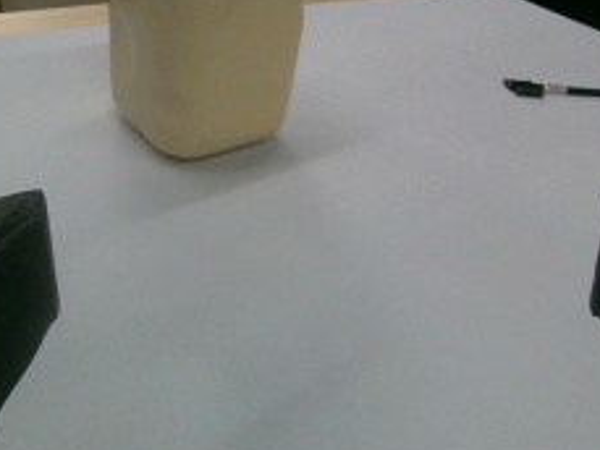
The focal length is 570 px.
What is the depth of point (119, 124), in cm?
32.7
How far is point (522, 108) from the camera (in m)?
0.418
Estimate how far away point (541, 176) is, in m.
0.340
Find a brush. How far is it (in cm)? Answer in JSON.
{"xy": [596, 95], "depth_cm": 45.4}
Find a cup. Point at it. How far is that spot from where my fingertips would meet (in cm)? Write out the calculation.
Where the fingertips would meet: at (316, 209), depth ≈ 11.4 cm
Cup: at (208, 30), depth ≈ 25.6 cm
Ahead = object depth - fingertip depth = 25.6 - 11.4 = 14.2 cm
Right of the fingertips ≈ -3.7 cm
Down from the fingertips ≈ -7.2 cm
Total distance = √(ahead² + right² + down²) = √(14.2² + (-3.7)² + (-7.2)²) = 16.3 cm
